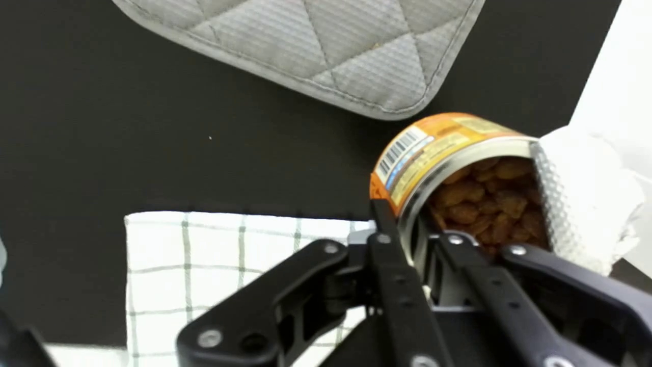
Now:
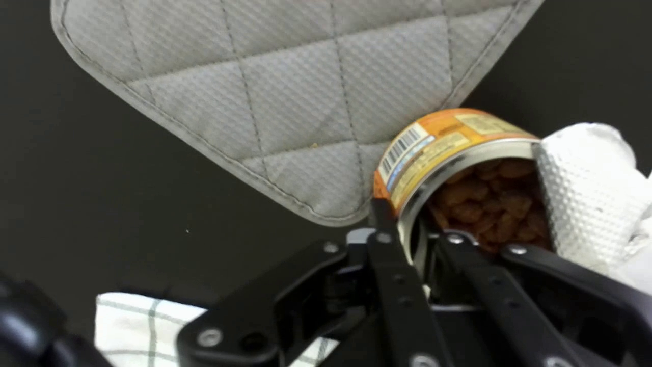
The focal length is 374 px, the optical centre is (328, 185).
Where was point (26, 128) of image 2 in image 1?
[21, 42]
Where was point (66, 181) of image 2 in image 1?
[74, 98]
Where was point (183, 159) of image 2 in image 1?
[200, 58]
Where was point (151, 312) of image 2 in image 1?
[183, 223]
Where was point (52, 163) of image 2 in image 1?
[55, 80]
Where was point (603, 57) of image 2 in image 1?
out of view
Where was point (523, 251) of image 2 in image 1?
on the gripper
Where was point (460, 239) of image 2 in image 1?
on the gripper
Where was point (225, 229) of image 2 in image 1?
[248, 128]
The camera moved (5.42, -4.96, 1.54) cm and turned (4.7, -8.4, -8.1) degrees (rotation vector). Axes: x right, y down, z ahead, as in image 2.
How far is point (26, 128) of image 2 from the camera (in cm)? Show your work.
In image 1: (21, 42)
Lens distortion: small
With the camera's turn undone = (21, 42) rotated by (-4.7, 8.4, 8.1) degrees = (128, 55)
Disparity in x = 128 - 26 = 102 px
Pixels from centre = 128 - 328 = -200 px
Depth = (focal length * move right - pixels from centre * move ahead) / disparity = (374 * 5.42 - (-200) * 1.54) / 102 = (2027.08 - (-308)) / 102 = 2335.08 / 102 = 22.9 cm
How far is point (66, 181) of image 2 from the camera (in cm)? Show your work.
In image 1: (74, 98)
Lens distortion: small
With the camera's turn undone = (74, 98) rotated by (-4.7, 8.4, 8.1) degrees = (162, 108)
Disparity in x = 162 - 66 = 96 px
Pixels from centre = 162 - 328 = -166 px
Depth = (focal length * move right - pixels from centre * move ahead) / disparity = (374 * 5.42 - (-166) * 1.54) / 96 = (2027.08 - (-255.64)) / 96 = 2282.72 / 96 = 23.8 cm
